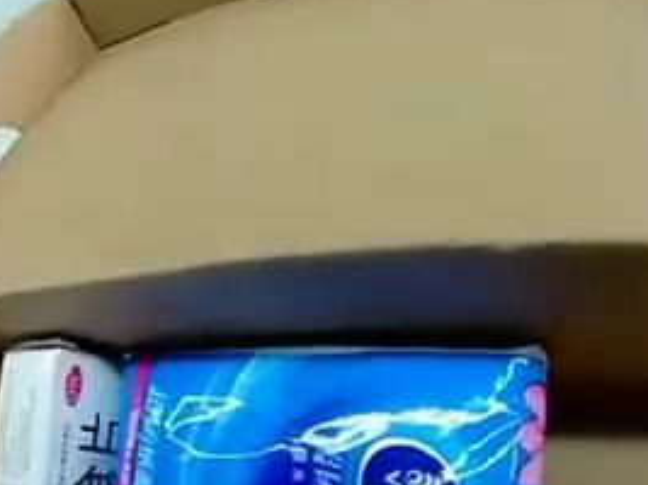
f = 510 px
1. Find which of the spot at pixel x=112, y=105 and the spot at pixel x=1, y=449 lies farther from the camera. Use a full sentence.
Of the spot at pixel x=112, y=105 and the spot at pixel x=1, y=449, the one sitting further away is the spot at pixel x=112, y=105.
2. Judging by depth only, is the spot at pixel x=370, y=217 nearer to the viewer than the spot at pixel x=10, y=297?
yes
3. Give the depth of the spot at pixel x=590, y=442 relative to the camera. [centimetres] Use a full sentence.
The range from the camera to the spot at pixel x=590, y=442 is 11.9 cm.
4. camera to the spot at pixel x=484, y=42 distance pls
[centimetres] Tell me briefly.
The depth of the spot at pixel x=484, y=42 is 10.5 cm.
5. Give me the depth of the spot at pixel x=348, y=134. [centimetres] Use a full sentence.
The estimated depth of the spot at pixel x=348, y=134 from the camera is 9.0 cm.
6. Could you work out the distance between the spot at pixel x=112, y=105 and the spot at pixel x=1, y=449? [centimetres] Use a full sentence.
The spot at pixel x=112, y=105 and the spot at pixel x=1, y=449 sit about 10.6 cm from each other.
7. Using depth, how far is the spot at pixel x=10, y=297 from the spot at pixel x=348, y=134? [centimetres] Use a full sentence.
The direct distance between the spot at pixel x=10, y=297 and the spot at pixel x=348, y=134 works out to 7.6 cm.
8. I need the actual distance from the spot at pixel x=484, y=42 to the spot at pixel x=590, y=442, not the on-screen one. [centimetres] Use a full sentence.
The spot at pixel x=484, y=42 and the spot at pixel x=590, y=442 sit about 10.5 cm from each other.
